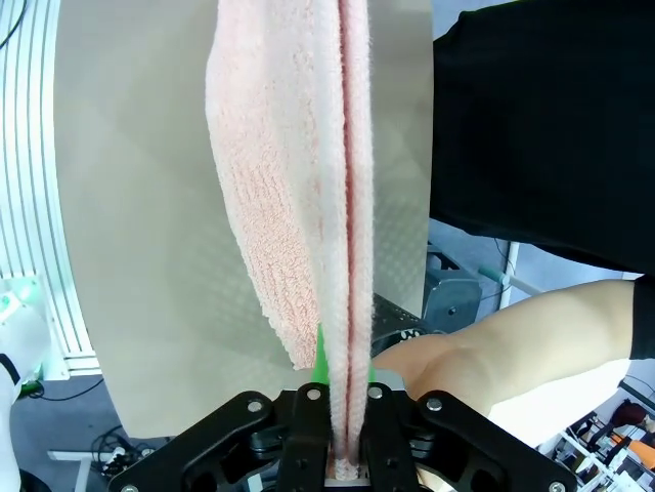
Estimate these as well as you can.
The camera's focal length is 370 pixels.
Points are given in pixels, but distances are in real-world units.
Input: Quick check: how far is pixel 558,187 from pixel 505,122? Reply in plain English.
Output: Roughly 12.3 cm in a straight line.
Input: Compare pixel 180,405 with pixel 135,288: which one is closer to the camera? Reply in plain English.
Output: It looks like pixel 135,288 is nearer.
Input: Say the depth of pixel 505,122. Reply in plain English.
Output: 46.6 cm or so.
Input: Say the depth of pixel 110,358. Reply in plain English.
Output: I'd estimate 52.8 cm.
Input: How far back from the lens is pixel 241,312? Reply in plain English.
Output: 58.2 cm, roughly.
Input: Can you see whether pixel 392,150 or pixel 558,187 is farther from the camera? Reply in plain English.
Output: That would be pixel 392,150.
